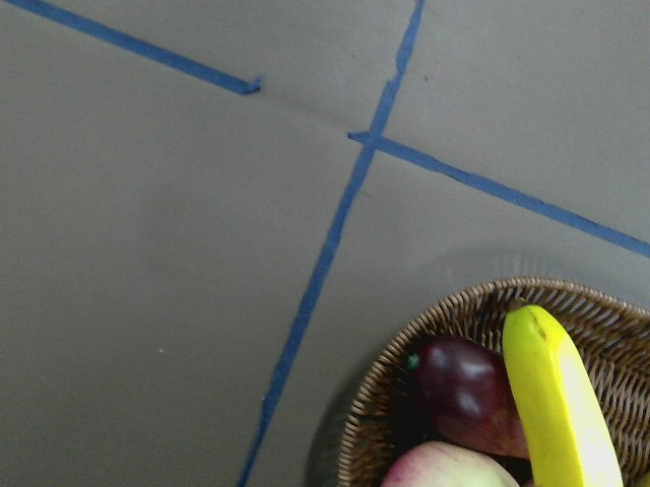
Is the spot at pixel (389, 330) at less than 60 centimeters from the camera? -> yep
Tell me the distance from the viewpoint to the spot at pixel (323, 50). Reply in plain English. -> Approximately 32.7 centimeters.
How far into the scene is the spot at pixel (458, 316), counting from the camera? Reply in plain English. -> Roughly 28.7 centimeters from the viewpoint.
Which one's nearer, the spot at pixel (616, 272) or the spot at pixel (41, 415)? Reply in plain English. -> The spot at pixel (41, 415), by the look of it.
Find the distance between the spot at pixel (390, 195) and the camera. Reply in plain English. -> Close to 32.6 centimeters.
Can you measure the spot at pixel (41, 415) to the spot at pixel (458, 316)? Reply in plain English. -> About 26.4 centimeters.
